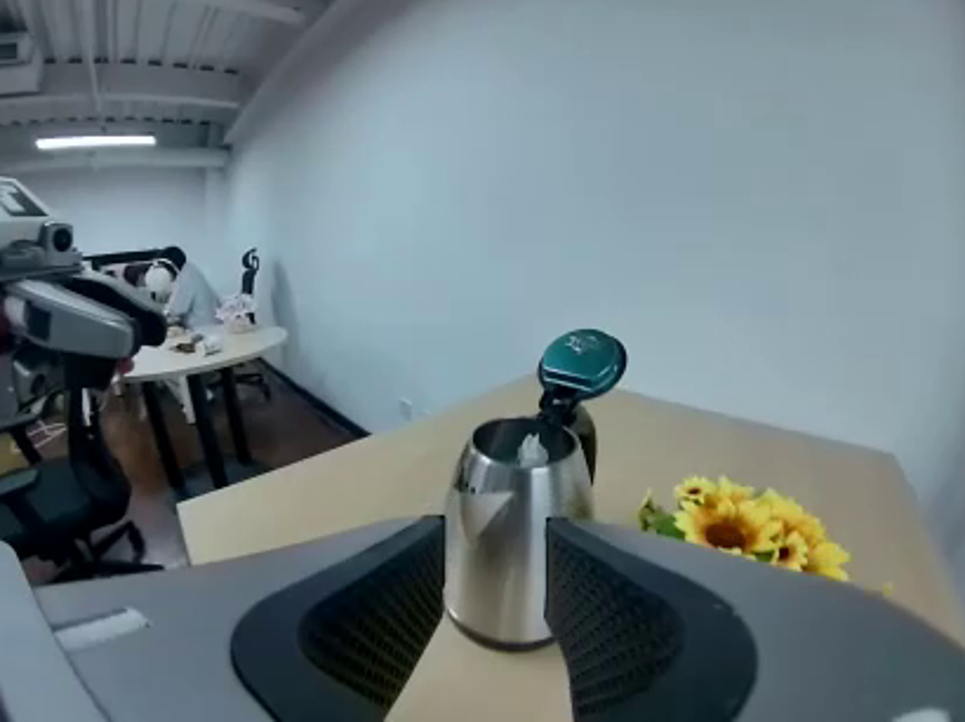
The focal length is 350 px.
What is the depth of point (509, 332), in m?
1.244
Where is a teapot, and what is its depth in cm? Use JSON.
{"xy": [500, 553], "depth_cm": 26.5}
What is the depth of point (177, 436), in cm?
205.4
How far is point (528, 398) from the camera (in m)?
0.909
